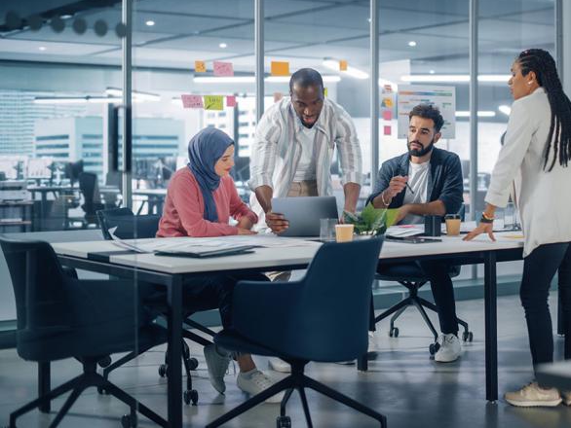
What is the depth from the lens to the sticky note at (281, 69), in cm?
664.1
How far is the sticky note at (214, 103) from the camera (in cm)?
633.6
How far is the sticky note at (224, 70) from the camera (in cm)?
637.1
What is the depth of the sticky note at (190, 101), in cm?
627.7
